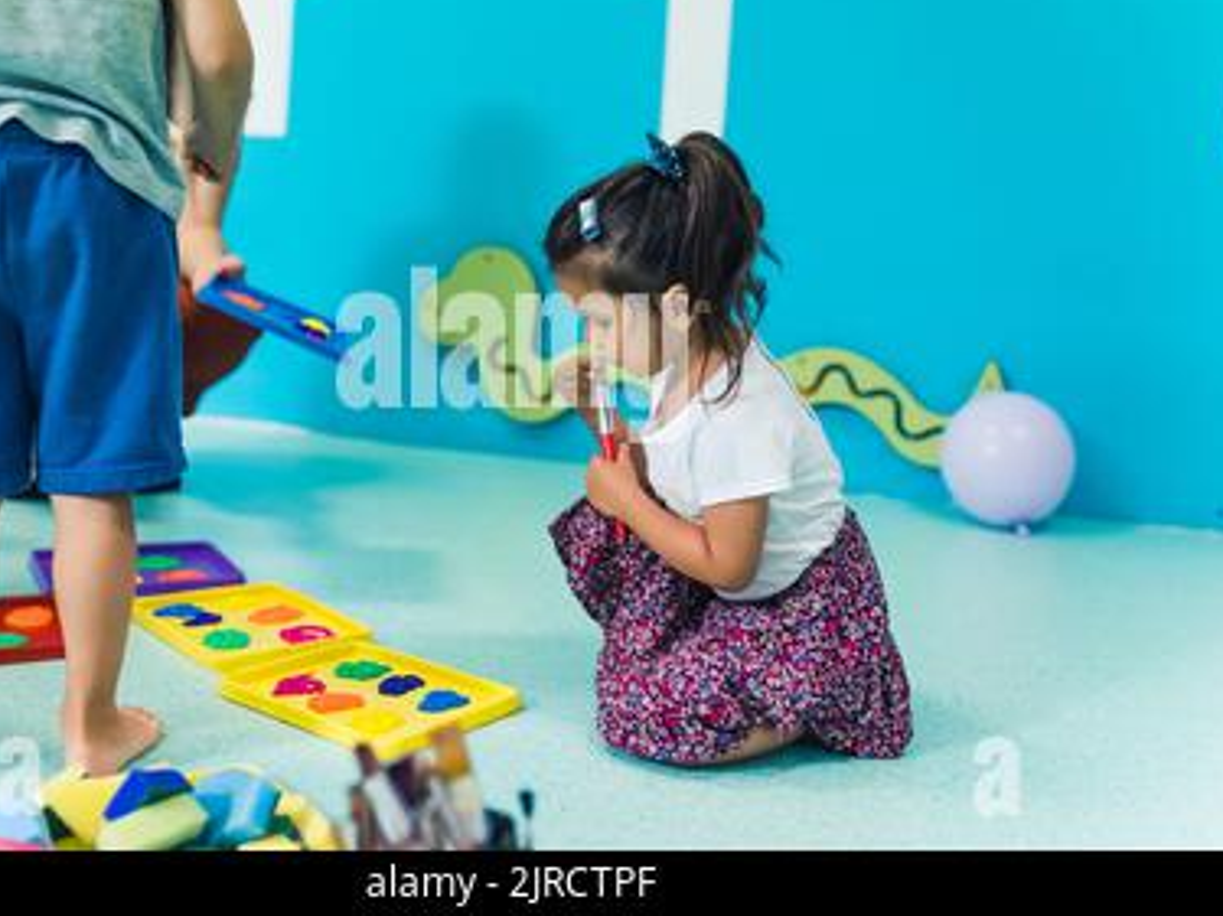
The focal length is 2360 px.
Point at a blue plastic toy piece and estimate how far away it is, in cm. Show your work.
Position in the image: (275, 317)
Opposite edges: (207, 288), (347, 347)
Span in pixels = √((347 − 207)² + (347 − 288)²) = 152 px
True span ≈ 20.0 cm
Depth = focal length × true span / span in pixels = 2360 × 20.0 / 152 = 310.5 cm
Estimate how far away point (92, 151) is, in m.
2.228
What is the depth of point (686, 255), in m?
2.318
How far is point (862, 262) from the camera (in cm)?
371.9
